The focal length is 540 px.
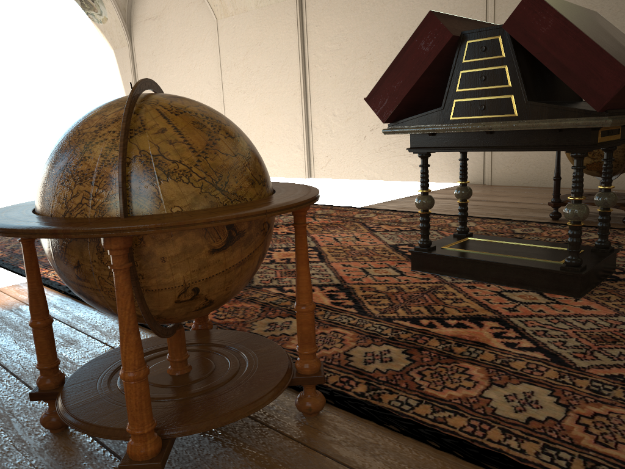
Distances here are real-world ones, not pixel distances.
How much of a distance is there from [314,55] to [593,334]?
10895 mm

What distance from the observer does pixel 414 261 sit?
4.45 m

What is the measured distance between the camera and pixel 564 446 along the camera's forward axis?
201 cm

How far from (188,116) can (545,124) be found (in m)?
2.43

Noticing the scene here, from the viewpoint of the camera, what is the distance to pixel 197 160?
5.95 feet

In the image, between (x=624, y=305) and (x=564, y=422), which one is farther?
(x=624, y=305)

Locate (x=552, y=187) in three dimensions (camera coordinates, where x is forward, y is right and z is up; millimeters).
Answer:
(9293, 4114, 988)

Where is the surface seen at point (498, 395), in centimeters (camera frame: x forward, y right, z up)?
(240, 82, -66)

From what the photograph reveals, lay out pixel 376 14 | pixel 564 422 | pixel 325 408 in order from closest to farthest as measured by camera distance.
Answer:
pixel 564 422, pixel 325 408, pixel 376 14

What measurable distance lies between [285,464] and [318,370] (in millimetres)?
427

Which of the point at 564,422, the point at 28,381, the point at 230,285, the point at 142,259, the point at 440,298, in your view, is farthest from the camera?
the point at 440,298

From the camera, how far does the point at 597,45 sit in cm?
306

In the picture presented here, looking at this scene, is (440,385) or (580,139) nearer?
(440,385)

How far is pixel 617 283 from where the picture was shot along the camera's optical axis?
388 centimetres

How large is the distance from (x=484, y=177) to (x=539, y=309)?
729cm

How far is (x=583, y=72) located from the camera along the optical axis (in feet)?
10.3

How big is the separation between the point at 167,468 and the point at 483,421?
1.26 m

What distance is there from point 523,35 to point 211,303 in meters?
2.60

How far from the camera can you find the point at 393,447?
210cm

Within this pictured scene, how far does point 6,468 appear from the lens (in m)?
2.11

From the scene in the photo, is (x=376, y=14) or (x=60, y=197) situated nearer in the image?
(x=60, y=197)

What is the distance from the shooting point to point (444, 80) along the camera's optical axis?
4.13 meters

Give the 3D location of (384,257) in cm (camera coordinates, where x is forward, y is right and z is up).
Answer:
(498, 66, -11)
